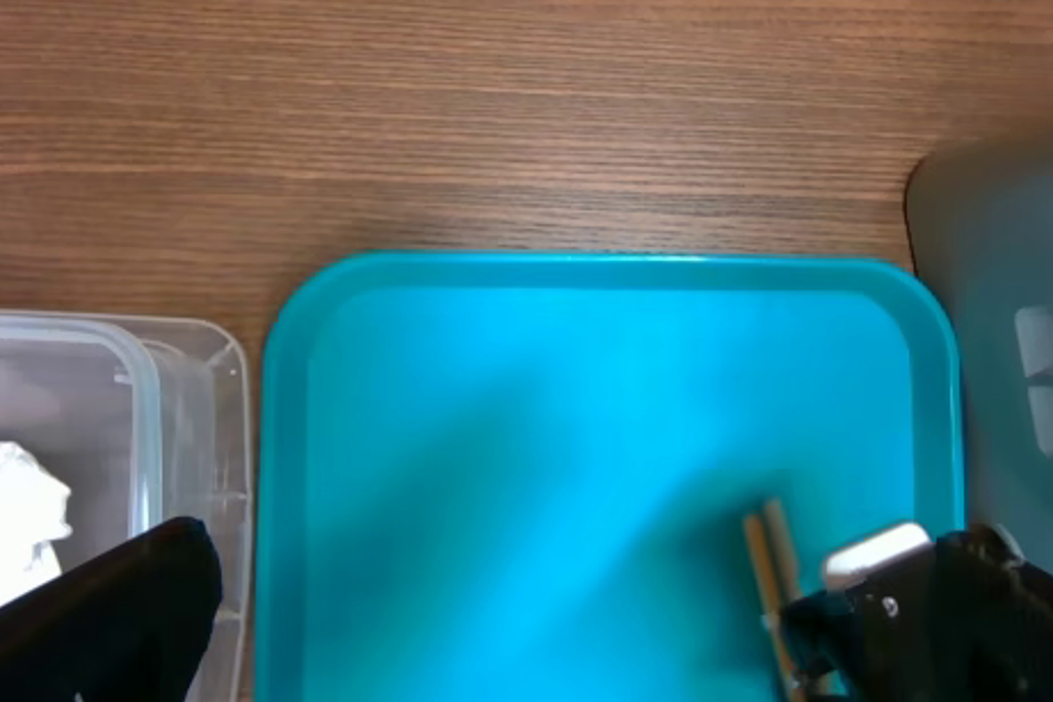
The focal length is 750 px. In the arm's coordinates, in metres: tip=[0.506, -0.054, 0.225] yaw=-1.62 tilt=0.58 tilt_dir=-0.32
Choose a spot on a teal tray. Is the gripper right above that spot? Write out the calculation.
Teal tray: at (542, 412)
Going straight down, the gripper lands at: (477, 425)
Error right in the picture ≈ 0.028 m
Error up in the picture ≈ 0.005 m
Picture right, in the arm's axes = (cos(yaw), sin(yaw)) = (cos(-1.62), sin(-1.62)) = (-0.049, -0.999)
Picture up, in the arm's axes = (-sin(yaw), cos(yaw)) = (0.999, -0.049)
Move = error right × picture right + error up × picture up = 0.028 × (-0.049, -0.999) + 0.005 × (0.999, -0.049) = (0.004, -0.028) m
New position = tip + move = (0.506, -0.054) + (0.004, -0.028) = (0.510, -0.082) m
Length of the move = √(0.004² + (-0.028)²) = 0.028 m
Lined up (within 0.02 m)? 0.028 ≥ 0.02, so no
